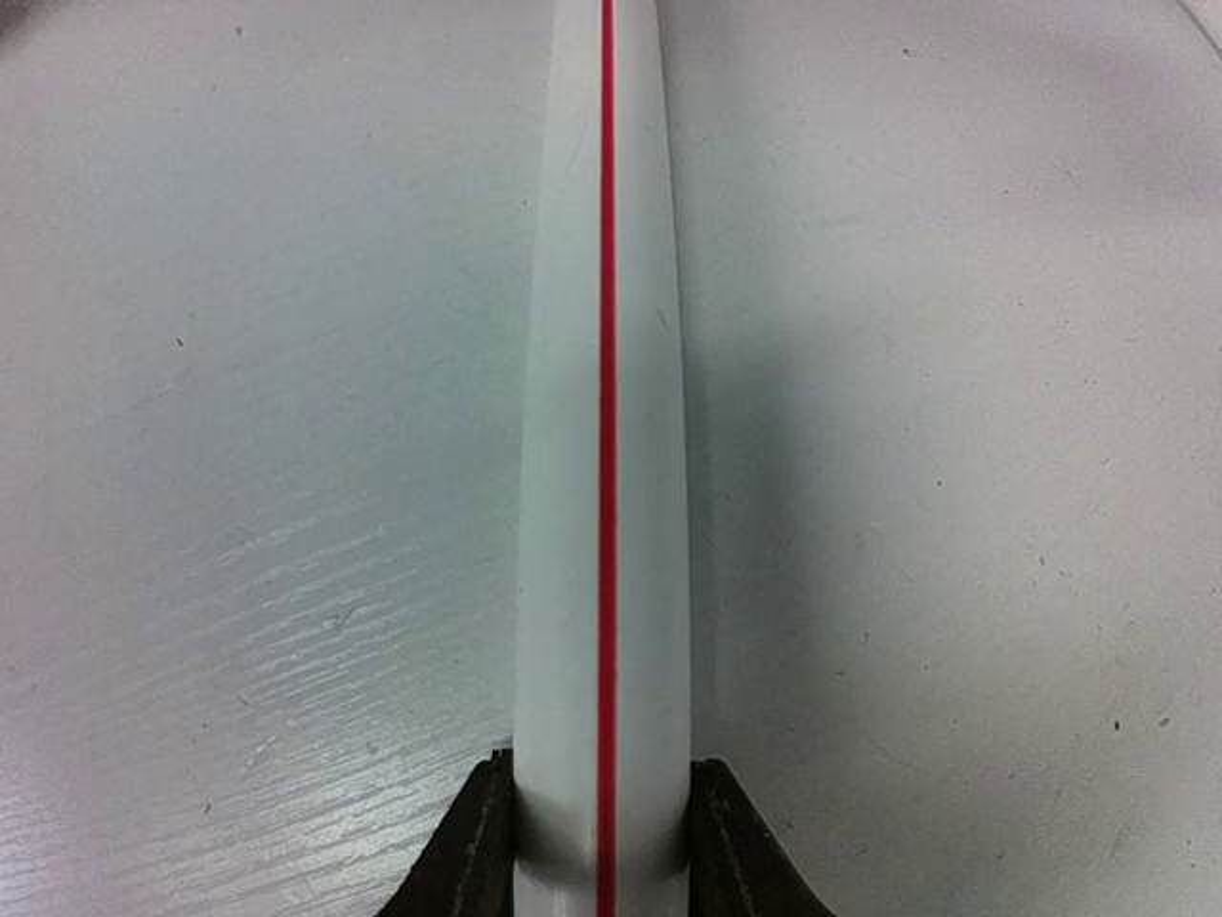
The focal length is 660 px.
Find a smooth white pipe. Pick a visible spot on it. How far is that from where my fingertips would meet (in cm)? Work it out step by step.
Where the fingertips would meet: at (611, 789), depth ≈ 9.4 cm
Smooth white pipe: at (562, 597), depth ≈ 10.1 cm
Forward = object depth − fingertip depth = 10.1 − 9.4 = 0.7 cm
Right of the fingertips ≈ -0.8 cm
Down from the fingertips ≈ -3.0 cm
Straight-line distance = √(forward² + right² + down²) = √(0.7² + (-0.8)² + (-3.0)²) = 3.2 cm
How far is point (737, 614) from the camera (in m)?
0.11
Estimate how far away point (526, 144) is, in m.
0.14
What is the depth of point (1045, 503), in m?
0.12
